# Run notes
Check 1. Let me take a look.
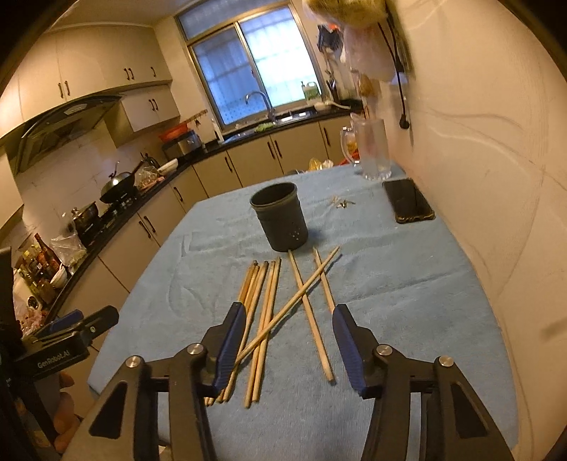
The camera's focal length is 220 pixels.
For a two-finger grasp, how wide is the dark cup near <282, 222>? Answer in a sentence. From the image, the width of the dark cup near <282, 222> is estimated at 7.2 cm.
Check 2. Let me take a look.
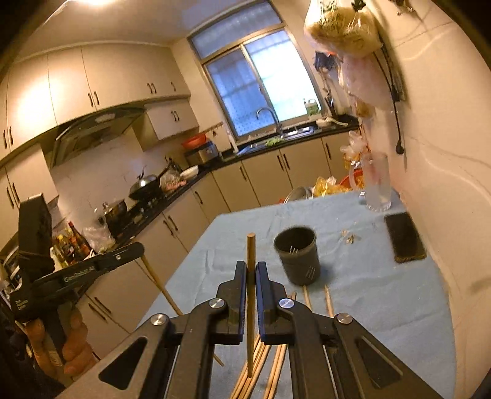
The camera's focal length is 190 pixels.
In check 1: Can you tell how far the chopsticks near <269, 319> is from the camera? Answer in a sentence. The distance between the lens and the chopsticks near <269, 319> is 27.7 cm.
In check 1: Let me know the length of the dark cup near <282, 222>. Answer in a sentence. Based on the photo, the length of the dark cup near <282, 222> is estimated at 12.1 cm.
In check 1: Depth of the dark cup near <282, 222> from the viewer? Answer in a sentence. The dark cup near <282, 222> appears at a camera distance of 34.5 cm.
